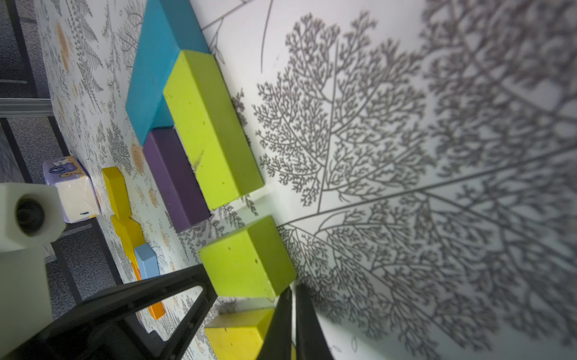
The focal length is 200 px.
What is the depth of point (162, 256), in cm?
24.0
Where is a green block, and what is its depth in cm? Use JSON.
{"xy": [207, 124], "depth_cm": 8.1}
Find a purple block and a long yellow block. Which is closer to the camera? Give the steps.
Purple block: at (165, 155), depth ≈ 12.4 cm
Long yellow block: at (111, 173), depth ≈ 25.5 cm
Comparison: 12.4 < 25.5
Closer to the camera: purple block
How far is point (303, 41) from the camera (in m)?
0.06
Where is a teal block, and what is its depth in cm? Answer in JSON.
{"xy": [171, 33], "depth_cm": 8.1}
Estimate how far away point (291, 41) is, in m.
0.07
